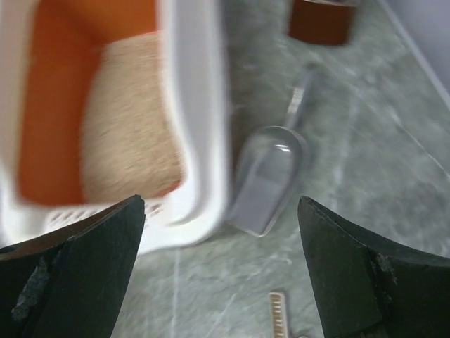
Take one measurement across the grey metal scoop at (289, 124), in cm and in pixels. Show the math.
Real size ≈ 25.7 cm
Endpoints: (239, 228), (317, 67)
Size in pixels = sqrt((317 - 239)^2 + (228 - 67)^2) = 179 px
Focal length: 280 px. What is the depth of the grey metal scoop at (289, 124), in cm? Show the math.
Depth = focal length * real size / size in pixels = 280 * 25.7 / 179 = 40.2 cm
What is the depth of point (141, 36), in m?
0.468
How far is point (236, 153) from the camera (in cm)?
39.8
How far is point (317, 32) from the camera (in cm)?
38.5
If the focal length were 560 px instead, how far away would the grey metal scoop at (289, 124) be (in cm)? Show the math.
Depth = focal length * real size / size in pixels = 560 * 25.7 / 179 = 80.4 cm
